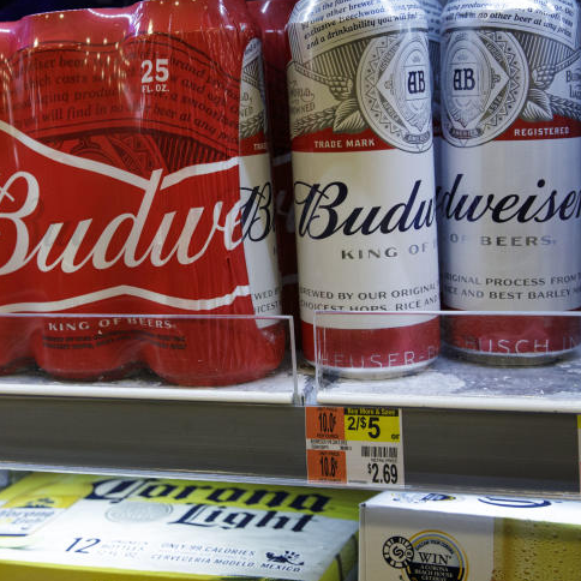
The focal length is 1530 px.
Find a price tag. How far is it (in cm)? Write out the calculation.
Position in the image: (354, 445)
Opposite edges: (305, 433), (403, 456)
Span in pixels = √((403 - 305)² + (456 - 433)²) = 101 px
Actual span ≈ 5.1 cm
Distance = focal length × actual span / span in pixels = 1530 × 5.1 / 101 = 77.3 cm
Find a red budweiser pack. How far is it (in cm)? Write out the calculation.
Position in the image: (100, 195)
Opposite edges: (35, 15), (175, 382)
Span in pixels = √((175 - 35)² + (382 - 15)²) = 393 px
Actual span ≈ 21.9 cm
Distance = focal length × actual span / span in pixels = 1530 × 21.9 / 393 = 85.3 cm
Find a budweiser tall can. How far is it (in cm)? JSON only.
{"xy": [364, 174], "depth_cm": 79.5}
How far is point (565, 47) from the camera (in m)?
0.802
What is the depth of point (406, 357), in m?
0.805
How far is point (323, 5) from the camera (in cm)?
79.2
